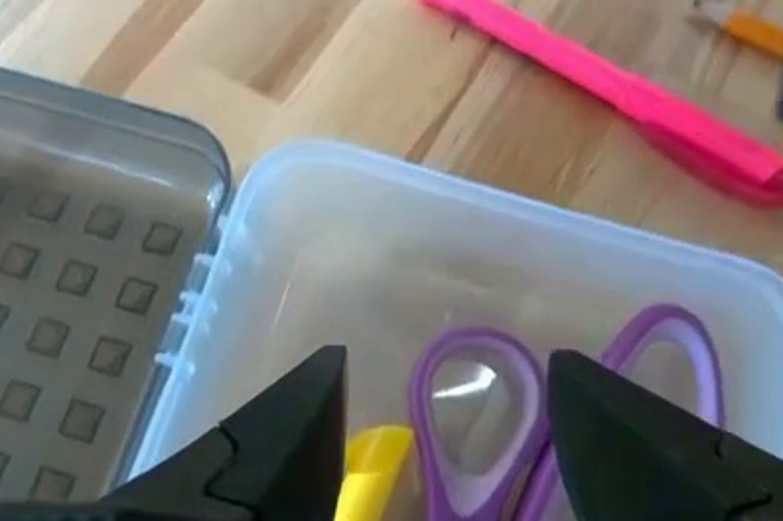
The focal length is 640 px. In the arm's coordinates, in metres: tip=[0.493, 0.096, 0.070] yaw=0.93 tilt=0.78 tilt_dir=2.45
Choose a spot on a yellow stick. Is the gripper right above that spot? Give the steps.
Yellow stick: at (355, 502)
Spot straight below the gripper: (434, 433)
Error right in the picture ≈ -0.019 m
Error up in the picture ≈ -0.015 m
Picture right, in the arm's axes = (cos(yaw), sin(yaw)) = (cos(0.93), sin(0.93)) = (0.598, 0.802)
Picture up, in the arm's axes = (-sin(yaw), cos(yaw)) = (-0.802, 0.598)
Move = error right × picture right + error up × picture up = -0.019 × (0.598, 0.802) + (-0.015) × (-0.802, 0.598) = (0.001, -0.024) m
Goal = tip + move = (0.493, 0.096) + (0.001, -0.024) = (0.494, 0.072) m
Distance to move = √(0.001² + (-0.024)²) = 0.024 m
Lined up (within 0.02 m)? 0.024 ≥ 0.02, so no
